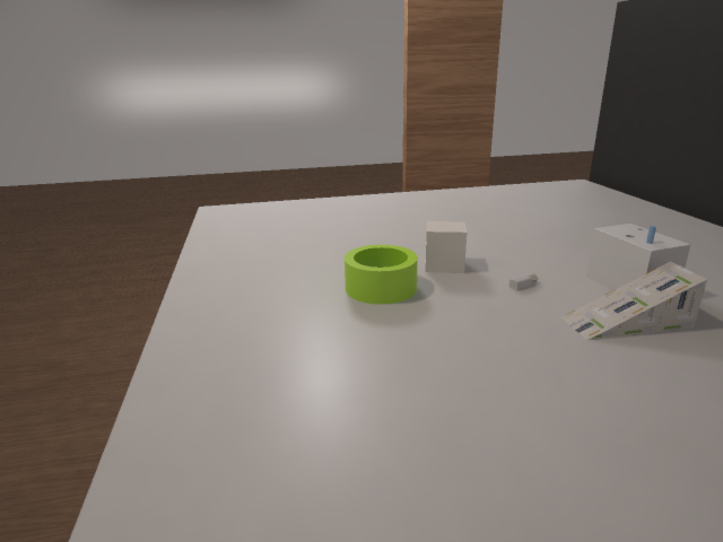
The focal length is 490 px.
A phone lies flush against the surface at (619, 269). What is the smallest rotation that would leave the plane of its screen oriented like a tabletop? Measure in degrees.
90°
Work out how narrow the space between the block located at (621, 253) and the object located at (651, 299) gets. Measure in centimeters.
0.9 centimetres
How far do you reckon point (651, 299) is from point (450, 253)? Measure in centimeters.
26.9 centimetres
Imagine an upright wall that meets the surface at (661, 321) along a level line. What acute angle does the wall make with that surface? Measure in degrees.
0°
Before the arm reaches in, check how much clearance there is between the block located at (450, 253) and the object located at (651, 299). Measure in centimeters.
17.1 centimetres
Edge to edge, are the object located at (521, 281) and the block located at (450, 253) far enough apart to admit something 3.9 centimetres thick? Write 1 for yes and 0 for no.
1
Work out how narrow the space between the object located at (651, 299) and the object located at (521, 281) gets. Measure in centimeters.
8.4 centimetres
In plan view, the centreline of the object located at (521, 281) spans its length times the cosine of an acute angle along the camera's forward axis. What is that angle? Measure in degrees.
60°
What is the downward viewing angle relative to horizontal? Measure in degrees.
23°
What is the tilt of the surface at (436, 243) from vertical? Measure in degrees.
0°
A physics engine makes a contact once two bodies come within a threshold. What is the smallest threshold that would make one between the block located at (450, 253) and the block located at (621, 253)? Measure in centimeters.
17.6 centimetres
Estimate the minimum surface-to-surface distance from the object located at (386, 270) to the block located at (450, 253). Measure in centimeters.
3.8 centimetres
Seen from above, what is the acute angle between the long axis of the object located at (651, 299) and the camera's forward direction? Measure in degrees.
81°
